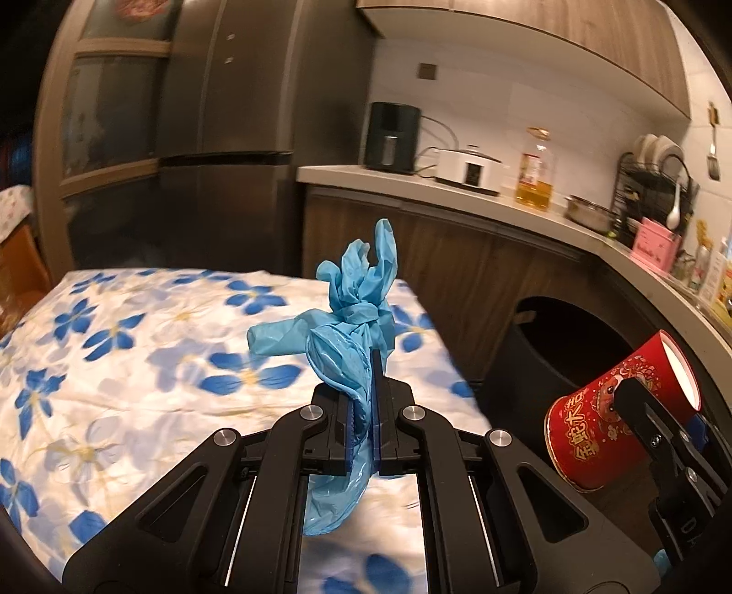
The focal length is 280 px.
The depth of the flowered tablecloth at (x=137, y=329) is 27 cm.
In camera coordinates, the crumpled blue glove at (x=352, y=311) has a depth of 13 cm.
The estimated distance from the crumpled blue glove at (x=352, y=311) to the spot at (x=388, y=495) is 15 cm.
